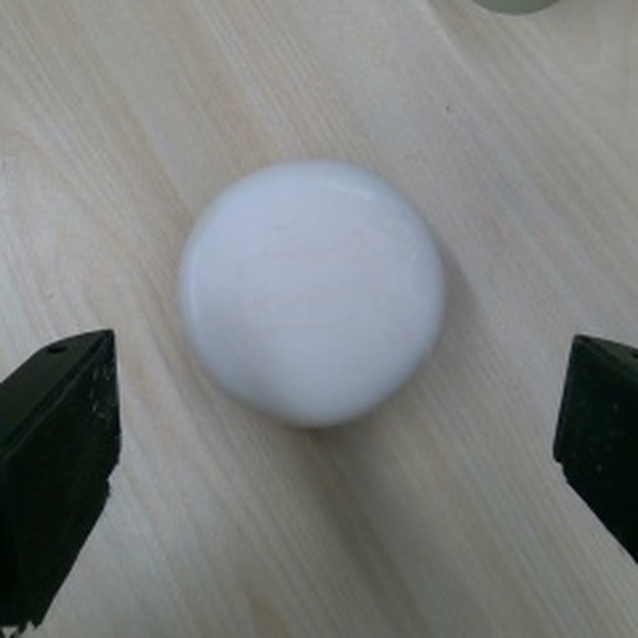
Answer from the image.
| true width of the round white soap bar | 6.1 centimeters |
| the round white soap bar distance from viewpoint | 13.1 centimeters |
